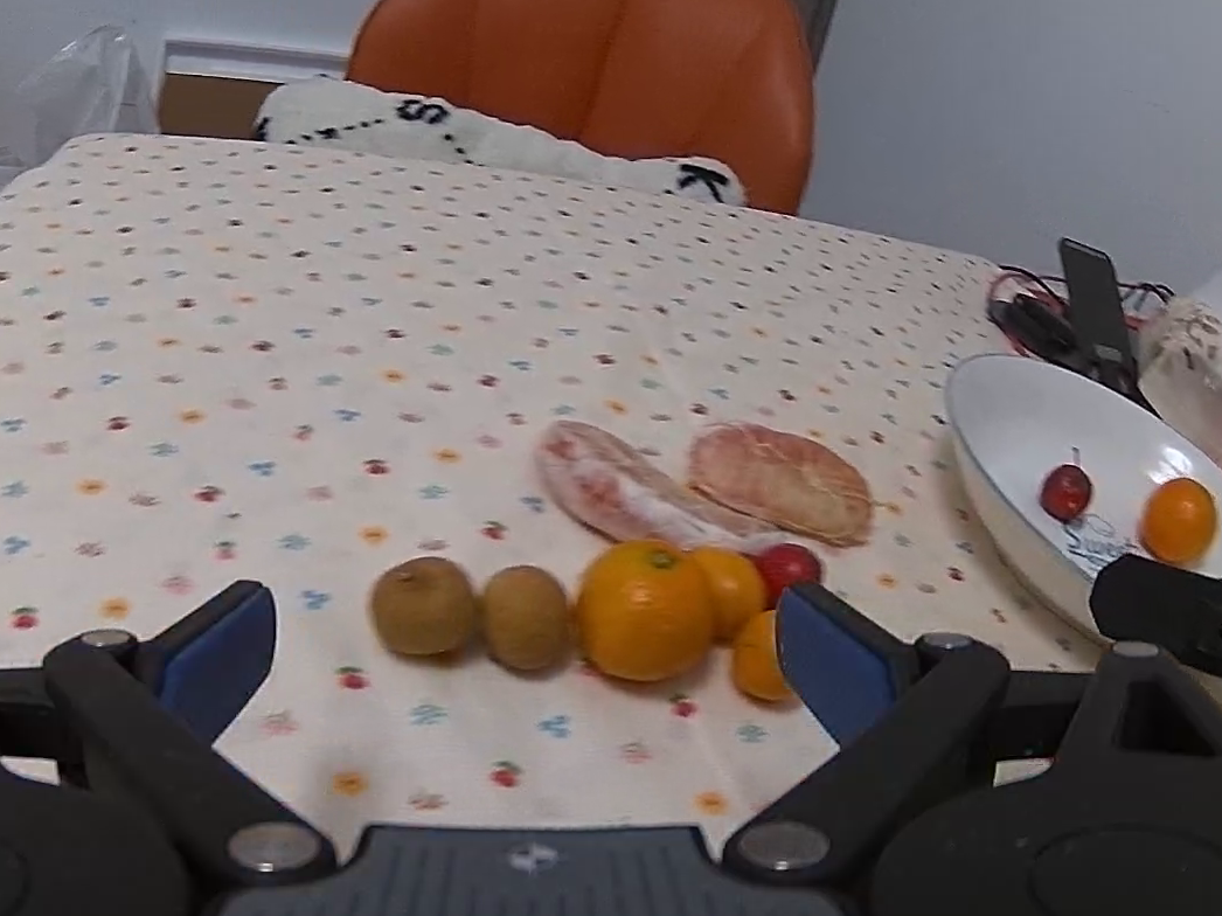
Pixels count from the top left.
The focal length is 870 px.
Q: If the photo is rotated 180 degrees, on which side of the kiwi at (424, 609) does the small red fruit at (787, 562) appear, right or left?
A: Left.
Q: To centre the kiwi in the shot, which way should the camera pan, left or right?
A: Left.
